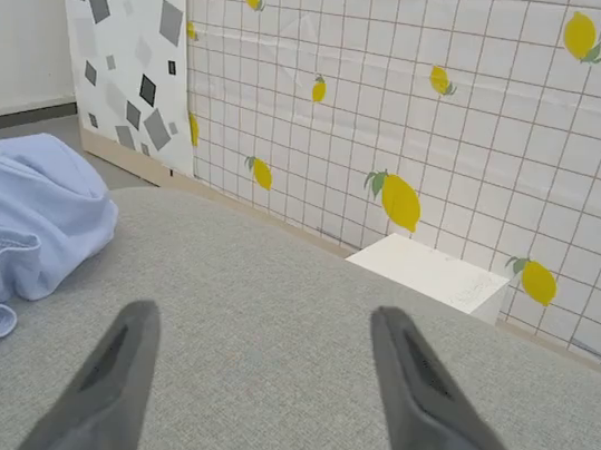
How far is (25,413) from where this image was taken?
0.923 ft

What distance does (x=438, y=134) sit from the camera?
0.921 metres

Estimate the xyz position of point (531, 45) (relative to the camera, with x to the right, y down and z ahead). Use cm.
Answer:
(31.1, -24.2, 79.5)

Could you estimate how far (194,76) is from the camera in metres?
1.257

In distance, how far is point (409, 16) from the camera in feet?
2.931

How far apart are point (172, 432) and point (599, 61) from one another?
2.361 ft

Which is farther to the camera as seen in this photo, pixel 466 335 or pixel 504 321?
pixel 504 321

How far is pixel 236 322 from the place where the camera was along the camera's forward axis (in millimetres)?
374

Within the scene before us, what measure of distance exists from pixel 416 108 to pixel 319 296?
1.945 feet

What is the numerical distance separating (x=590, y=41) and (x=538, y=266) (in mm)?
322

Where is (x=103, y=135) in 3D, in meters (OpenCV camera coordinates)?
(-0.581, -0.265, 1.604)

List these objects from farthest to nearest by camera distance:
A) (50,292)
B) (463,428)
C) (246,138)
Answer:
(246,138) → (50,292) → (463,428)

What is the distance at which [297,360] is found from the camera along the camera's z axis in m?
0.343

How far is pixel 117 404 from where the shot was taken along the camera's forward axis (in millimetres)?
86

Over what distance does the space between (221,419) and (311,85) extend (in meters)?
0.851

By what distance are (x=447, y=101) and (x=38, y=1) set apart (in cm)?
154.8

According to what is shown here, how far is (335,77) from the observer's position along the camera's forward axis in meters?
1.016

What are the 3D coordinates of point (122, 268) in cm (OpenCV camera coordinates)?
(-14.2, 3.6, 42.9)

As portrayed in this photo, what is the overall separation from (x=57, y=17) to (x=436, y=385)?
212.8cm

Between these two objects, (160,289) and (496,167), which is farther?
(496,167)

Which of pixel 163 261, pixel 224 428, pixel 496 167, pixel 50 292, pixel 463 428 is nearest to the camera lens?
pixel 463 428

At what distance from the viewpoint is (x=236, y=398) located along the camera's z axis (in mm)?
306

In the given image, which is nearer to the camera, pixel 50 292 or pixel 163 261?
pixel 50 292
